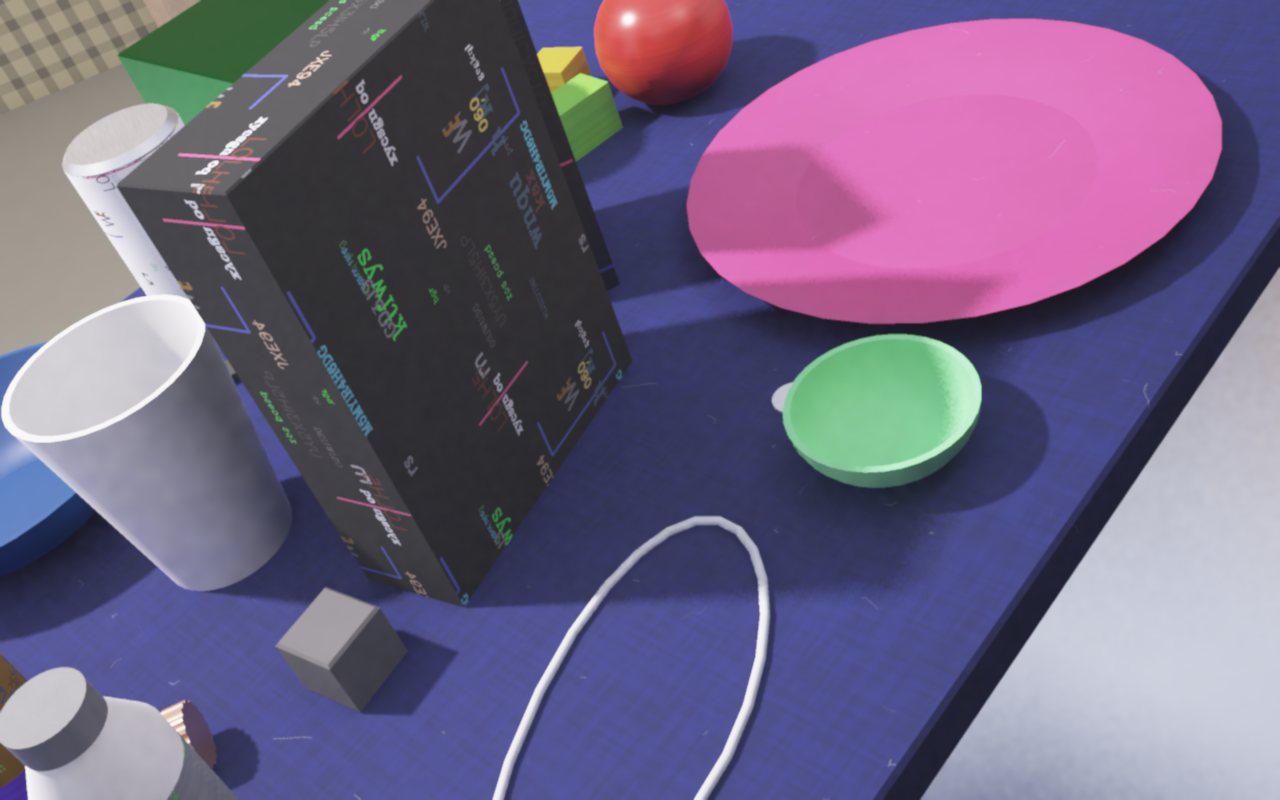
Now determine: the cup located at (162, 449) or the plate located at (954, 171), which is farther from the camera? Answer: plate
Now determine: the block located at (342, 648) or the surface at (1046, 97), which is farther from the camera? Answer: surface at (1046, 97)
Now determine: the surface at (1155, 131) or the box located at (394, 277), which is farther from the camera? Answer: surface at (1155, 131)
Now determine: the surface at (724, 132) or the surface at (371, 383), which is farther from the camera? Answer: surface at (724, 132)
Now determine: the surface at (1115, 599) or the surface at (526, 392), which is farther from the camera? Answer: surface at (1115, 599)
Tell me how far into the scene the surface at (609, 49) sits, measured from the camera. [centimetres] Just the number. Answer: 76.7
